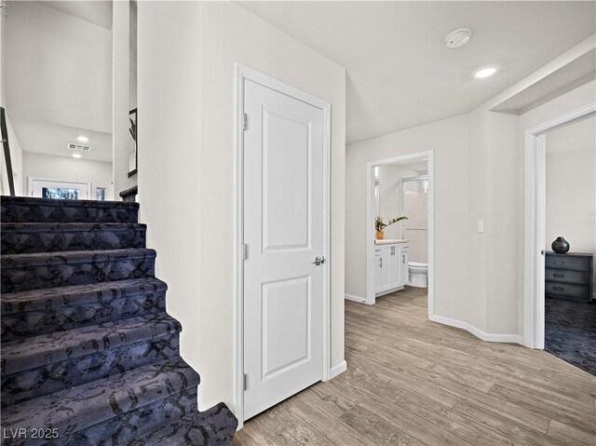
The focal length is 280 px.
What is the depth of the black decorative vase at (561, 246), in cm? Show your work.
Edges: (551, 245), (569, 245)
Real size ≈ 29.2 cm
Size in pixels = 569 - 551 = 18 px
Depth = focal length * real size / size in pixels = 280 * 29.2 / 18 = 454.2 cm
